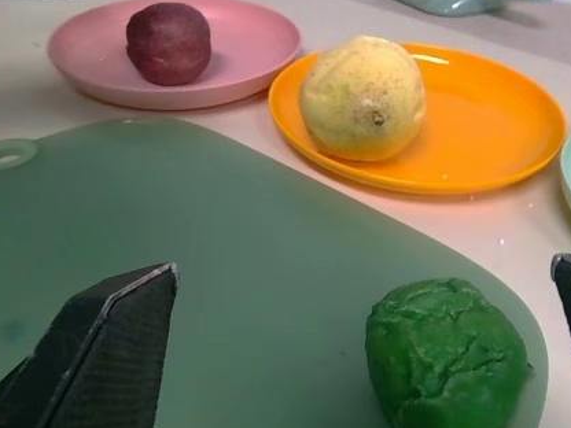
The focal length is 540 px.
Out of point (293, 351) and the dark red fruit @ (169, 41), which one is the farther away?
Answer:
the dark red fruit @ (169, 41)
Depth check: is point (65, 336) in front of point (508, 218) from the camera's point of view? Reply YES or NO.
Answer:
YES
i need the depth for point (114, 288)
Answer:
roughly 8.1 centimeters
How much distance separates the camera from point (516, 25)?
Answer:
roughly 57.1 centimeters
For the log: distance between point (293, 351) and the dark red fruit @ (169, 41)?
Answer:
roughly 26.2 centimeters
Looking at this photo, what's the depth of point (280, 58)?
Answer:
roughly 44.4 centimeters
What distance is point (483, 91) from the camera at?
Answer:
roughly 41.1 centimeters
